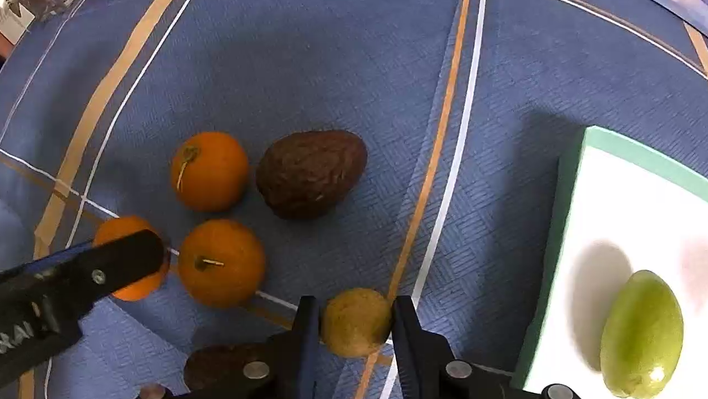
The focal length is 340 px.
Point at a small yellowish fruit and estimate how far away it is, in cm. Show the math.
Pixel: (357, 322)
Endpoints: (352, 358), (357, 287)
Span in the image = √((357 − 352)² + (358 − 287)²) = 71 px
True span ≈ 2.5 cm
Distance = focal length × true span / span in the image = 340 × 2.5 / 71 = 12.0 cm
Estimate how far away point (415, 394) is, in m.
0.076
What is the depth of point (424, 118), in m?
0.148
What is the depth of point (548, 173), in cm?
13.5
